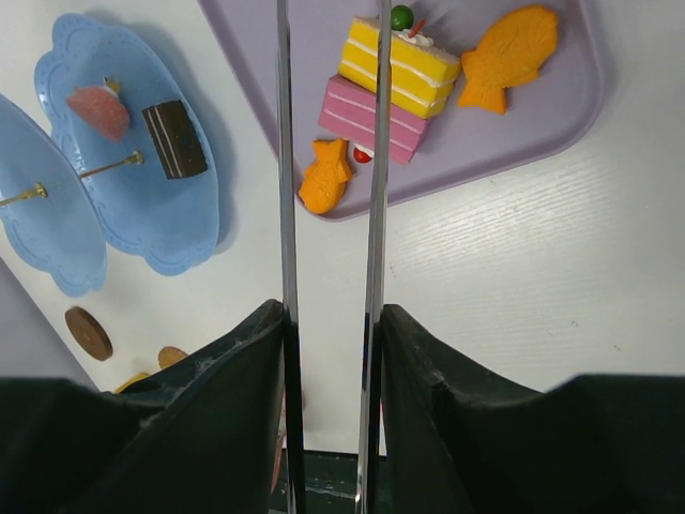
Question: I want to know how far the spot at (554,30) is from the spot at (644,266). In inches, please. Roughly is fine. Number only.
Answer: 6

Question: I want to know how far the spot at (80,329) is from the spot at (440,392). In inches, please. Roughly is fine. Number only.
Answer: 33

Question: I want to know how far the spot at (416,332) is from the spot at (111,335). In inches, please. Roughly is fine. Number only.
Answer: 29

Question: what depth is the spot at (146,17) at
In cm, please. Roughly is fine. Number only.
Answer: 35

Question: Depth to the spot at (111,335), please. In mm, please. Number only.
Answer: 699

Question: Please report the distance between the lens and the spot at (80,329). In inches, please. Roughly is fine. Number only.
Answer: 29

